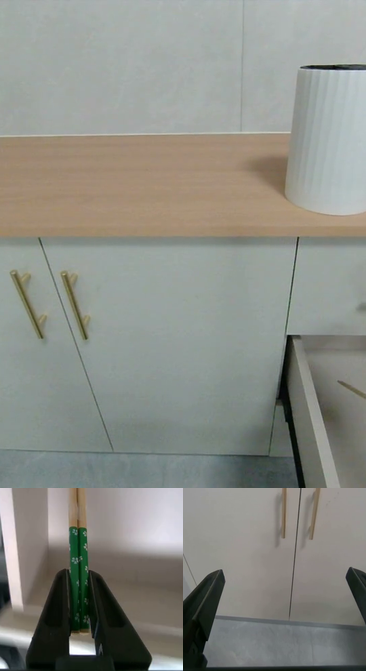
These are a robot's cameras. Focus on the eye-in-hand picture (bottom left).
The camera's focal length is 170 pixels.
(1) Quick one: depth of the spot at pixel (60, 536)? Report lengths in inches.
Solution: 12.9 inches
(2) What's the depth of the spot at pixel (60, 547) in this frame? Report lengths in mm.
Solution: 336 millimeters
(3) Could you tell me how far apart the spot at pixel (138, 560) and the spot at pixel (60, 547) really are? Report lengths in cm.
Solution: 15.2 centimeters
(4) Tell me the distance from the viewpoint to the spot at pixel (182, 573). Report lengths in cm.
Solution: 34.3 centimeters
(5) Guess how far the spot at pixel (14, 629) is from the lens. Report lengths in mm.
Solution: 225 millimeters
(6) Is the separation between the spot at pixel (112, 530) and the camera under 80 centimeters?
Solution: Yes
